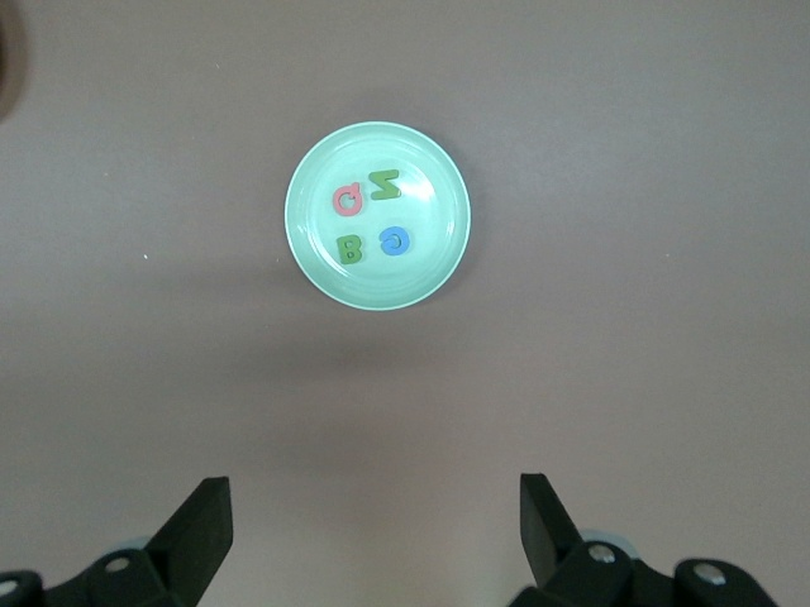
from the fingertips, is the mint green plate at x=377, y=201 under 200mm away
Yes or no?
no
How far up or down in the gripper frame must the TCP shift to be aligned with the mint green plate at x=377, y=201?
129mm up
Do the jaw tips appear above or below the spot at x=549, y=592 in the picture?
above
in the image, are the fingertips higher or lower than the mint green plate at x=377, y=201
lower
